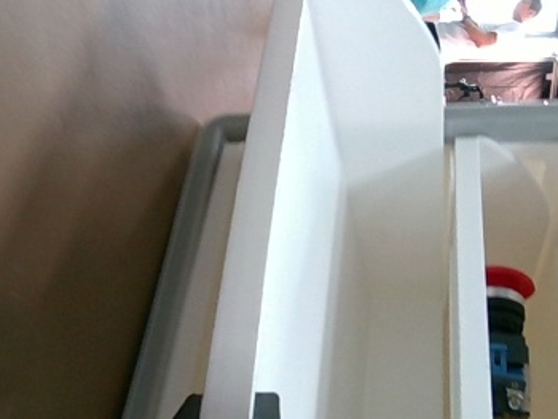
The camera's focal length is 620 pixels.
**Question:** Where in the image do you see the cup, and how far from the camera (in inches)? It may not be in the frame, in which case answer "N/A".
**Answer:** N/A

